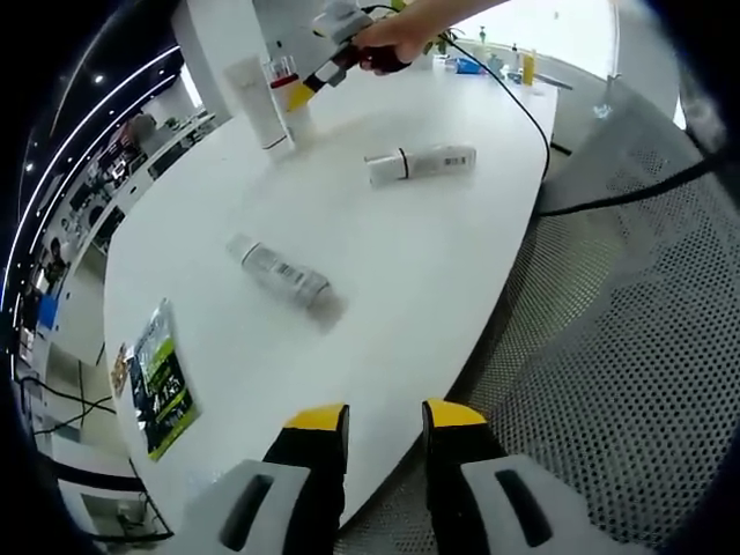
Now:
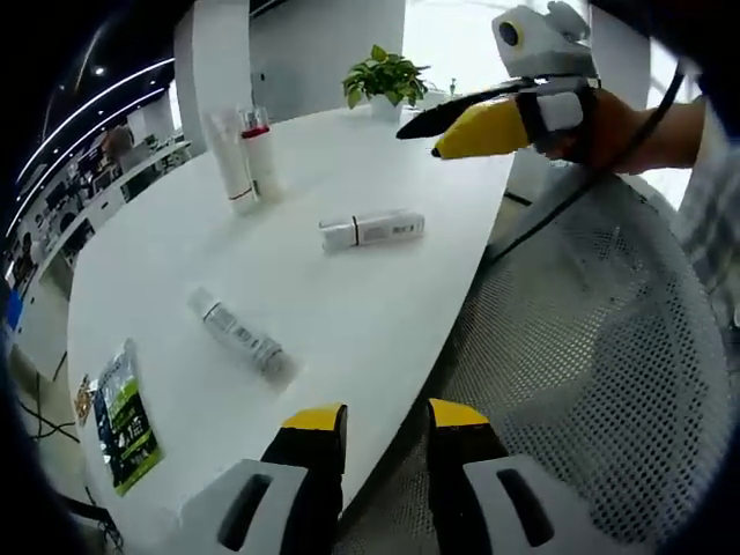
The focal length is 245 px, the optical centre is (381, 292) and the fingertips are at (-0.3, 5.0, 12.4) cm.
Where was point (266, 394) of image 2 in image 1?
[311, 334]
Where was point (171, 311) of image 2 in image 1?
[208, 260]
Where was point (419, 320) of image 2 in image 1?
[479, 252]
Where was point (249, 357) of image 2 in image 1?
[292, 295]
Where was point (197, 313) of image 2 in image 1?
[234, 257]
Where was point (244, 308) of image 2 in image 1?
[287, 247]
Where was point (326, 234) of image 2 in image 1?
[373, 167]
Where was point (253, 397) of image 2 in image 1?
[297, 338]
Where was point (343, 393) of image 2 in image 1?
[393, 335]
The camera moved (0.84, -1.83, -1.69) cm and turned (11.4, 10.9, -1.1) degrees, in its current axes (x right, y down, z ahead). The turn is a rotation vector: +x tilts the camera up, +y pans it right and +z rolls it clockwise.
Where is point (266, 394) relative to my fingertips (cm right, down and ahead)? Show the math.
In image 1: (311, 334)
Lens distortion: too large to triangulate
Depth ≈ 16.3 cm
Right of the camera ≈ -8.9 cm
Down from the camera ≈ 8.0 cm
From the fingertips = (right, down, depth) - fingertips = (-8.9, 8.0, 16.3) - (-0.3, 5.0, 12.4) = (-8.6, 3.0, 3.9) cm
If I closed now, would that point be between the fingertips? no
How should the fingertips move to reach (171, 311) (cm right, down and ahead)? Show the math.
In image 1: (208, 260)
Lens distortion: too large to triangulate
Depth ≈ 20.8 cm
Right of the camera ≈ -24.6 cm
Down from the camera ≈ 2.3 cm
From the fingertips = (right, down, depth) - fingertips = (-24.6, 2.3, 20.8) - (-0.3, 5.0, 12.4) = (-24.3, -2.7, 8.4) cm
If I closed now, would that point be between the fingertips? no
